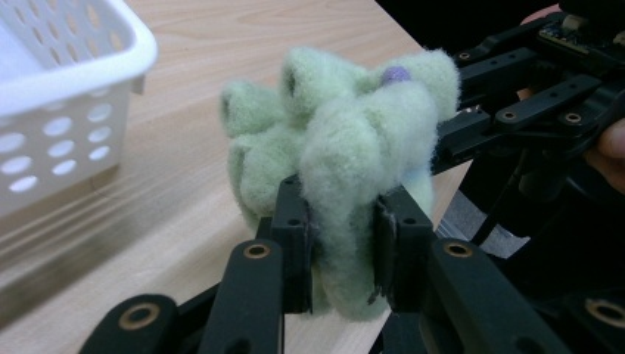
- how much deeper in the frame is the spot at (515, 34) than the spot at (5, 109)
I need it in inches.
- Roughly 3.7 inches farther from the camera.
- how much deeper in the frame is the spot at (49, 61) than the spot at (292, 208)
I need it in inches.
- Roughly 3.4 inches farther from the camera.
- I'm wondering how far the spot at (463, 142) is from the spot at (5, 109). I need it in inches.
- I'd say 6.3 inches.
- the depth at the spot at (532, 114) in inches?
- It's about 5.2 inches away.
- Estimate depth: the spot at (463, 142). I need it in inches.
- 5.7 inches, roughly.
